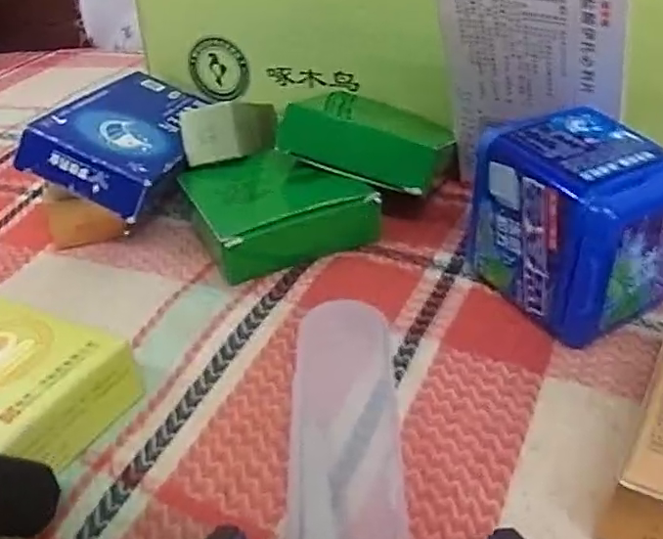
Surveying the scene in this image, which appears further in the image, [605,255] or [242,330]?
[242,330]

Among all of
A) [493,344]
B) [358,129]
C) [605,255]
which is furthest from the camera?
[358,129]

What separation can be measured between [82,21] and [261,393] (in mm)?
471

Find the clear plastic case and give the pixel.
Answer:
(351, 500)

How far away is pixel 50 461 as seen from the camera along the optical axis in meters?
0.177

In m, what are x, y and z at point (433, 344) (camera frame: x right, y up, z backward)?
(0.031, -0.023, -0.219)

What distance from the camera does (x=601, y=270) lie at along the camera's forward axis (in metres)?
0.198

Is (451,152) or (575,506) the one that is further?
(451,152)

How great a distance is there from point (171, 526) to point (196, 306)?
0.296ft

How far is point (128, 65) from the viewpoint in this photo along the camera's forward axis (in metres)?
0.489

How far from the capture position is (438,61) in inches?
11.64

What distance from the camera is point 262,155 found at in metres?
0.292

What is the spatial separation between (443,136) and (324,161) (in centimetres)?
5.0

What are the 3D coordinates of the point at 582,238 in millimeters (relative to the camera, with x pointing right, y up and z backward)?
(70, 10, -196)

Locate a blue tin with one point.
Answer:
[586,216]

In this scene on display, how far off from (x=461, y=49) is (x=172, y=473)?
0.565 feet

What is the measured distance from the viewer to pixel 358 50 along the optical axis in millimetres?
310

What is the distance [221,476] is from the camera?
179mm

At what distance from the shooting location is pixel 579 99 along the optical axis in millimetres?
242
